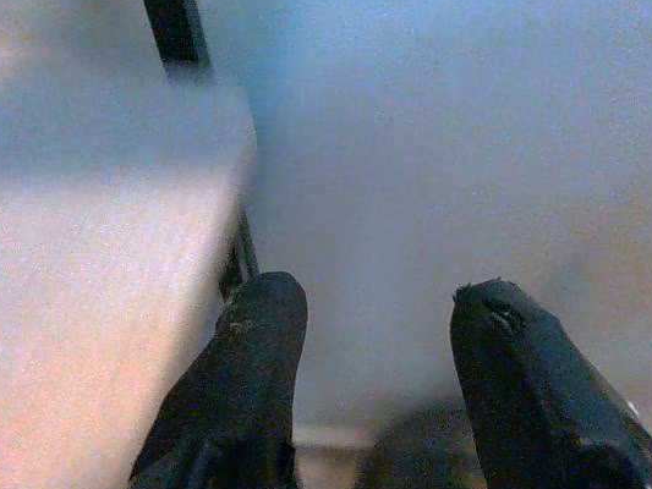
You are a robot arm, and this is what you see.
Of pixel (9, 67) and pixel (471, 329), which is a longer way from the camera? Answer: pixel (9, 67)
What depth would a depth sensor at the camera report for pixel (263, 312)? In cm, please. Answer: 8.3 cm
What distance separates pixel (76, 219) from pixel (263, 312)? In cm, please. Answer: 11.0 cm
In terms of depth, which comes first from the camera: pixel (76, 219) or pixel (124, 422)? Answer: pixel (124, 422)
Please tell me the depth of pixel (549, 412) as seen from the camera. In cm, please. Answer: 6.1 cm
Does pixel (203, 418) lie beyond 10 cm of the camera? Write 1 for yes and 0 for no. Answer: 0
